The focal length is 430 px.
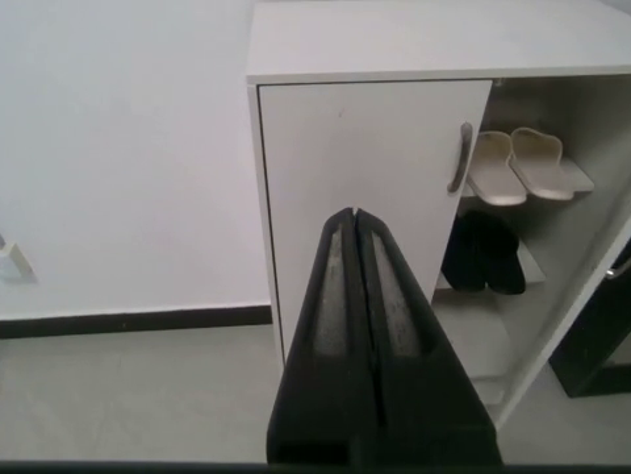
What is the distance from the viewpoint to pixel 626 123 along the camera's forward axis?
552 millimetres

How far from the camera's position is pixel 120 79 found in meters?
0.658

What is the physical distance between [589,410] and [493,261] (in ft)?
1.605

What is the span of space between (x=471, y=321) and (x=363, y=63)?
688mm

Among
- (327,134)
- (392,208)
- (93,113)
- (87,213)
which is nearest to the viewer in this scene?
(327,134)

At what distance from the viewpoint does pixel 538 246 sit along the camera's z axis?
2.530 ft

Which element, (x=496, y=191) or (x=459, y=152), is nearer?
(x=459, y=152)

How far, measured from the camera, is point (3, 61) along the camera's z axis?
627mm

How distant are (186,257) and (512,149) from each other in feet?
2.153

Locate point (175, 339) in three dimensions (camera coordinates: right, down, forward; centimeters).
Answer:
(-34.0, 24.8, 104.2)

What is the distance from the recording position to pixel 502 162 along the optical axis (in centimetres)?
63.7

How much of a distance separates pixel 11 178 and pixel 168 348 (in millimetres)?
493

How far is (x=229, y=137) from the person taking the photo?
735 millimetres

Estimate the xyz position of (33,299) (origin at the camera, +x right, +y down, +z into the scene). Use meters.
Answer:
(-0.635, 0.141, 0.963)

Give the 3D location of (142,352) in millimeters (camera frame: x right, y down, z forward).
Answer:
(-410, 273, 1016)

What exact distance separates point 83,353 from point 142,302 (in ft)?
0.634

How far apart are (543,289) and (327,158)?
52.3cm

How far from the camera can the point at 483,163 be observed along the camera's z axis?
2.065 ft

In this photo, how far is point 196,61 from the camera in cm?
64.9

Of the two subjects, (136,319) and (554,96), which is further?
(136,319)

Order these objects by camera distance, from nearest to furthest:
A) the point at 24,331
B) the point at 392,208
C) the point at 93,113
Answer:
the point at 392,208
the point at 93,113
the point at 24,331

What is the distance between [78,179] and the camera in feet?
2.520
